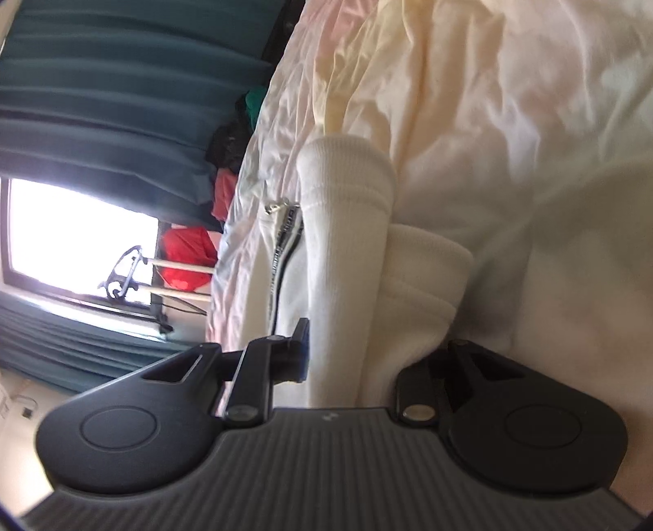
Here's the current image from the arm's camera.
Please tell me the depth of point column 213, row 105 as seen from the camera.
Approx. 1.3 m

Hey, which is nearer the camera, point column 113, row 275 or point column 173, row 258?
Point column 113, row 275

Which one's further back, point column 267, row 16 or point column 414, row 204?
Point column 267, row 16

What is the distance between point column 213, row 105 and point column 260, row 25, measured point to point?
Approx. 0.5 m

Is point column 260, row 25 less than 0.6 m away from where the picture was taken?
No

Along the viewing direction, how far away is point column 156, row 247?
Approx. 1.2 m

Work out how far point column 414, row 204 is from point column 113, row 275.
Approx. 1.3 m

